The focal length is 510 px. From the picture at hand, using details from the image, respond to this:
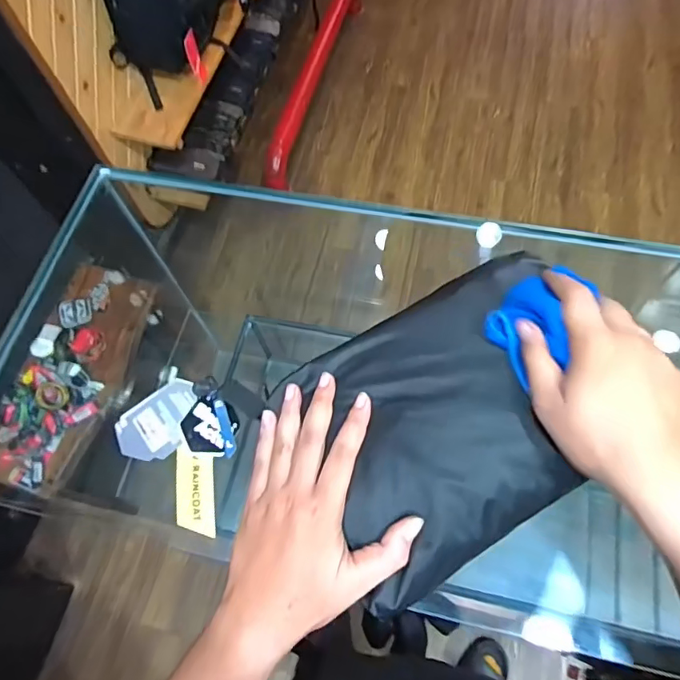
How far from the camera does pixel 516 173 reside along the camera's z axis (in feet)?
7.195

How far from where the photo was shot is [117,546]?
1.676 meters

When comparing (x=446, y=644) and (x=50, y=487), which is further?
(x=446, y=644)

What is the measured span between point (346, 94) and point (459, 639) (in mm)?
2326

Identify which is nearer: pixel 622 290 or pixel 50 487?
pixel 50 487

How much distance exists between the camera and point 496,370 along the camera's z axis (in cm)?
41.5

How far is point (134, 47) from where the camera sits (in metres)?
1.501

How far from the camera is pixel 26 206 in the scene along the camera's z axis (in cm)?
131.7

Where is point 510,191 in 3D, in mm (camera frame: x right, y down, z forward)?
(732, -639, 2178)

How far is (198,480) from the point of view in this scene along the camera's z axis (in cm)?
46.3

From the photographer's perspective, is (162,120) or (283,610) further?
(162,120)

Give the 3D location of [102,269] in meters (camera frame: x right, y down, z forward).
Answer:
(-0.696, -0.208, 1.484)

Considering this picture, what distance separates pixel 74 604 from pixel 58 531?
0.902 ft

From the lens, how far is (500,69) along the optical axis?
8.162 ft

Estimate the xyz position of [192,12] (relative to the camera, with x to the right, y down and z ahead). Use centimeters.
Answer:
(-41.0, -91.1, 140.7)

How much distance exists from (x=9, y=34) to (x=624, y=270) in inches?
77.20

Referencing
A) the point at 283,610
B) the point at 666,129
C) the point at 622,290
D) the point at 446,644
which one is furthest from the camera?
the point at 666,129

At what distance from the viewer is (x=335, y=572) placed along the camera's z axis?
38.0cm

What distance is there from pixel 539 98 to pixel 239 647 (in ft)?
8.669

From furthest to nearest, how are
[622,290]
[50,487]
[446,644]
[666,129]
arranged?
1. [666,129]
2. [622,290]
3. [446,644]
4. [50,487]

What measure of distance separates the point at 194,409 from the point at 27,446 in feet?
3.466

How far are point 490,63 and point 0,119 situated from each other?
2.198 m

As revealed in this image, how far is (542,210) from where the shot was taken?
2.126 m
